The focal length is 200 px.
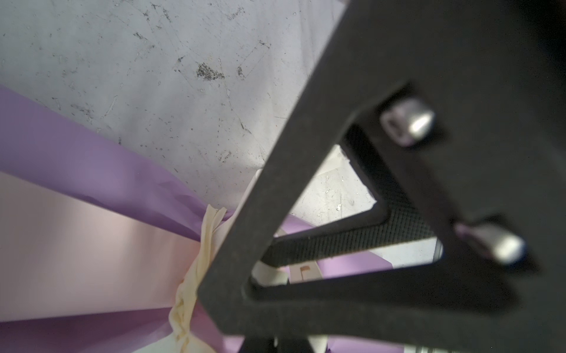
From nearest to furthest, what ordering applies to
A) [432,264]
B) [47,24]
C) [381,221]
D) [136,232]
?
[432,264]
[381,221]
[136,232]
[47,24]

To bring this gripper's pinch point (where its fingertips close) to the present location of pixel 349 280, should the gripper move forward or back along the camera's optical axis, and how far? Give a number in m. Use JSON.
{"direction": "back", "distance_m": 0.046}

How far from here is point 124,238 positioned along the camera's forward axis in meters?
0.09

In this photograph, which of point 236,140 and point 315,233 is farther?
point 236,140

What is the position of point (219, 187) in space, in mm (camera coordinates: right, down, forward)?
(-59, 13, 199)

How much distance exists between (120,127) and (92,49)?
7.3cm

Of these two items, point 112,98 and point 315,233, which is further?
point 112,98

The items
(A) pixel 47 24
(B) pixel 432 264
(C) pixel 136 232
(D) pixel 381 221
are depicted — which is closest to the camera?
(B) pixel 432 264

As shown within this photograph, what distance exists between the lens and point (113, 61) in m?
0.19

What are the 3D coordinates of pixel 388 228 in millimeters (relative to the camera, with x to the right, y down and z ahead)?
(42, 19, 76)

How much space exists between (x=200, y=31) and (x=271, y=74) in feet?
0.27

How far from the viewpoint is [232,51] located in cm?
21.5

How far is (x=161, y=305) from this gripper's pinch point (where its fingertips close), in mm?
63

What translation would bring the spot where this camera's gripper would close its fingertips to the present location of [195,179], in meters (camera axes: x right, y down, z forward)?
(-0.080, -0.046, 0.101)

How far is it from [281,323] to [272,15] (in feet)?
0.89

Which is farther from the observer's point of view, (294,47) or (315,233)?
(294,47)

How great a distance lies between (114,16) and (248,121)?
15.6cm

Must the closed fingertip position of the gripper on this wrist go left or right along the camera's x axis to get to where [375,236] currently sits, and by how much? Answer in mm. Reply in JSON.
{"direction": "right", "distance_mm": 38}

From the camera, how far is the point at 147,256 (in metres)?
0.10

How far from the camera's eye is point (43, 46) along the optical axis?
0.18 m

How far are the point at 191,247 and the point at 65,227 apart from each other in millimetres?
55

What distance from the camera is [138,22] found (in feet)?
0.64

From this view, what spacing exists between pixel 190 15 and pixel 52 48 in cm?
12.5

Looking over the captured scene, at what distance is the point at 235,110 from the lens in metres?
0.21

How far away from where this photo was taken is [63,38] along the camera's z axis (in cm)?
18.0

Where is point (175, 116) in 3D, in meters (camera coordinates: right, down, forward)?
(-0.100, -0.053, 0.196)

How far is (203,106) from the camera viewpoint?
20.3cm
